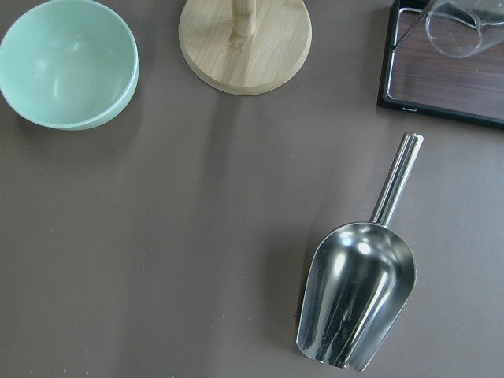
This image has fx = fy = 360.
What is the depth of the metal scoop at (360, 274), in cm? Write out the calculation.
Real size ≈ 24.0 cm
Endpoints: (323, 363), (421, 135)
Size in pixels = √((421 - 323)² + (363 - 135)²) = 248 px
Depth = focal length × real size / size in pixels = 360 × 24.0 / 248 = 34.8 cm
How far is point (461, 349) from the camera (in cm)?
37.1
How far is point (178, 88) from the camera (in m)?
0.407
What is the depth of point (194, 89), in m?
0.407
